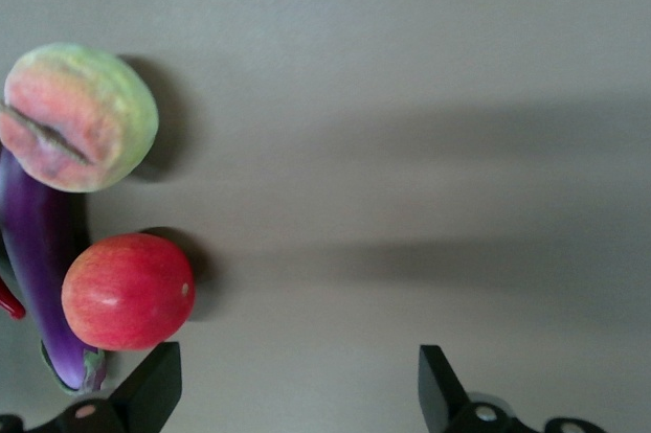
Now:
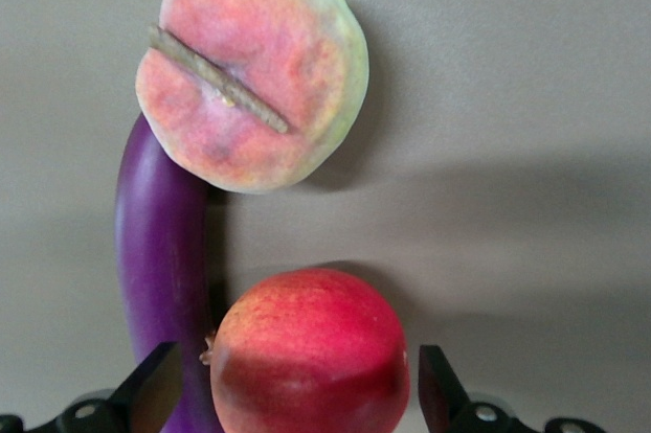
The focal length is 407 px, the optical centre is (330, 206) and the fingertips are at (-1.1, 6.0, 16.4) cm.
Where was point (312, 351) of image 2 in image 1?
[114, 283]
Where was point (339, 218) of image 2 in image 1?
[158, 200]
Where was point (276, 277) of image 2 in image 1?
[106, 239]
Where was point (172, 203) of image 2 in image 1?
[34, 194]
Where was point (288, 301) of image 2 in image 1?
[107, 255]
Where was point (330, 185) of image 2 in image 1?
[151, 178]
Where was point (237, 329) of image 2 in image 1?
[74, 271]
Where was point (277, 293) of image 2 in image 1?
[102, 250]
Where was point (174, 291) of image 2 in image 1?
[44, 245]
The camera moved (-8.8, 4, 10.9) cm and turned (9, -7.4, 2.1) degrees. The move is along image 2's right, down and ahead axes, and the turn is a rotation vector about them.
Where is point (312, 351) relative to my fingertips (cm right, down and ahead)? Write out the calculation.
Match in image 1: (114, 283)
Lens distortion: small
Corrected for the turn = (114, 283) rotated by (-9, 7.4, -2.1) degrees = (174, 352)
Disparity in x = 174 - 312 = -138 px
Pixels from centre = 174 - 330 = -156 px
Depth = (focal length * move right - pixels from centre * move ahead) / disparity = (407 * (-8.8) - (-156) * 10.9) / (-138) = (-3581.6 - (-1700.4)) / (-138) = -1881.2 / (-138) = 13.6 cm
Right of the camera = (x - centre x) * depth / focal length = (312 - 330) * 13.6 / 407 = -0.6 cm
Down from the camera = (y - centre y) * depth / focal length = (351 - 206) * 13.6 / 407 = 4.8 cm
From the fingertips = (right, down, depth) - fingertips = (-0.6, 4.8, 13.6) - (-1.1, 6.0, 16.4) = (0.5, -1.2, -2.8) cm
If I closed now, would that point be between the fingertips? maybe
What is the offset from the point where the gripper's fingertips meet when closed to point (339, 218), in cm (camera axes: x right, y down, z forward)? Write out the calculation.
Match in image 1: (158, 200)
Lens distortion: small
Corrected for the turn = (158, 200) rotated by (-9, 7.4, -2.1) degrees = (217, 268)
Disparity in x = 217 - 339 = -122 px
Pixels from centre = 217 - 330 = -113 px
Depth = (focal length * move right - pixels from centre * move ahead) / disparity = (407 * (-8.8) - (-113) * 10.9) / (-122) = (-3581.6 - (-1231.7)) / (-122) = -2349.9 / (-122) = 19.3 cm
Right of the camera = (x - centre x) * depth / focal length = (339 - 330) * 19.3 / 407 = 0.4 cm
Down from the camera = (y - centre y) * depth / focal length = (218 - 206) * 19.3 / 407 = 0.6 cm
From the fingertips = (right, down, depth) - fingertips = (0.4, 0.6, 19.3) - (-1.1, 6.0, 16.4) = (1.5, -5.4, 2.9) cm
If I closed now, would that point be between the fingertips? no
